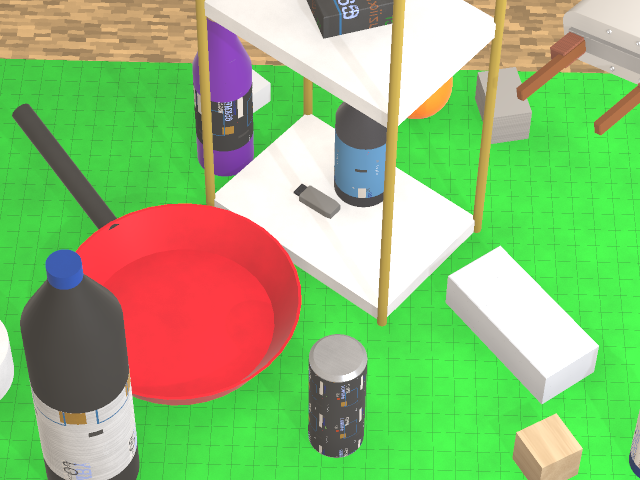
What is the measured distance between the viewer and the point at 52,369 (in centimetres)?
173.7

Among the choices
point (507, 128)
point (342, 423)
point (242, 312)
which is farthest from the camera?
point (507, 128)

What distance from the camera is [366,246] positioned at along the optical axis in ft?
6.819

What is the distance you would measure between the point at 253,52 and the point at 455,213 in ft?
4.349

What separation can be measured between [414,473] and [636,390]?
239 millimetres

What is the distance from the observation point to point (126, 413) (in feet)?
6.011

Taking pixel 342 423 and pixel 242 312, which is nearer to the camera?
pixel 342 423

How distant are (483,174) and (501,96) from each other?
0.163 metres

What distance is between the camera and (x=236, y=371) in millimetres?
1998

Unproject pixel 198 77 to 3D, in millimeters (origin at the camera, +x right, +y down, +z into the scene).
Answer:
(-122, -163, 2057)

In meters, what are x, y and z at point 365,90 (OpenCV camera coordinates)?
(0.040, -0.133, 1.824)

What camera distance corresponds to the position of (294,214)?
2104 mm

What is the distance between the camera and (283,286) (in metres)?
2.035

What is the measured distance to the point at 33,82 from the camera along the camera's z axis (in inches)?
88.20

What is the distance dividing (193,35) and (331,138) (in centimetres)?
127.3

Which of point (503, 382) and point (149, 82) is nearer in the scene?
point (503, 382)

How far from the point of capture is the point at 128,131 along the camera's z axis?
7.208 feet
